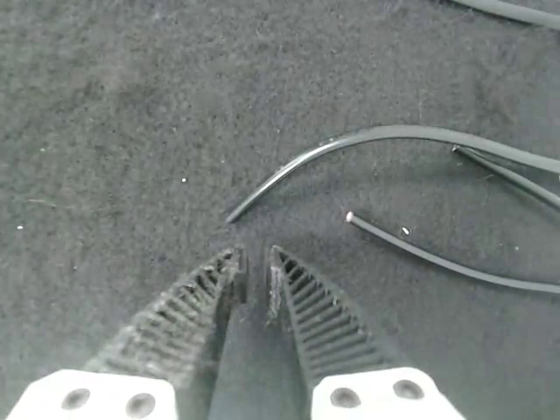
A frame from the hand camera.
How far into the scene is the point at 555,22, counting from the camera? Approx. 15.9 cm
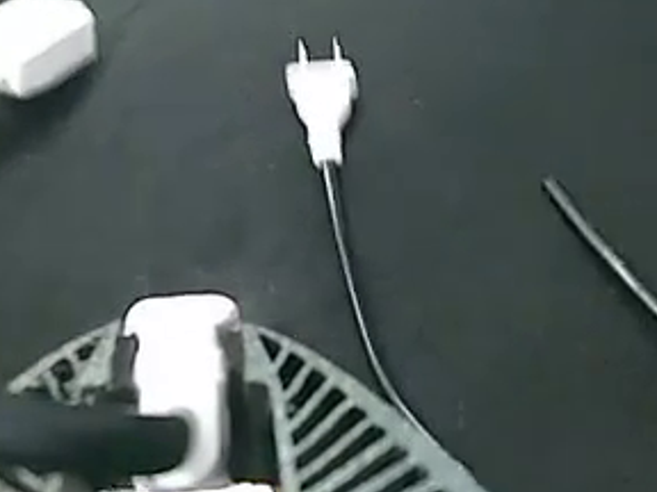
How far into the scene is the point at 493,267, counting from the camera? Approx. 31.9 cm
